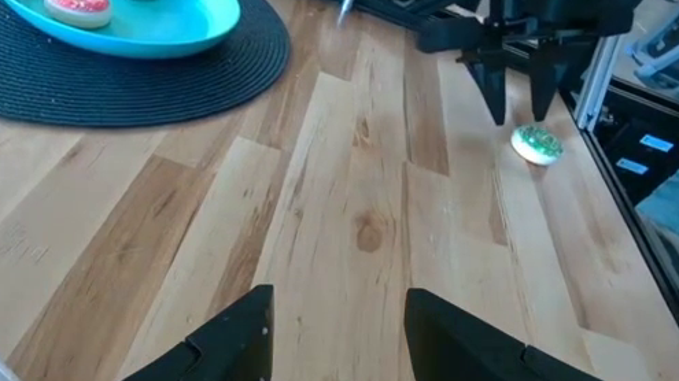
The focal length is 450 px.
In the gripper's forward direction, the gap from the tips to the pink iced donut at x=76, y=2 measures 29 centimetres.
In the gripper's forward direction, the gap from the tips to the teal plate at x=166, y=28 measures 34 centimetres.
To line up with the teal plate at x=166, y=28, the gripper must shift left.
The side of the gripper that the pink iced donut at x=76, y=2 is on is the left.
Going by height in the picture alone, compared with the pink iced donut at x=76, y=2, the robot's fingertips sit lower.
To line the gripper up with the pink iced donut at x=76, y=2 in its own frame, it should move 20 centimetres to the left and 11 centimetres up.
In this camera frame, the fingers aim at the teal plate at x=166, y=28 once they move up.
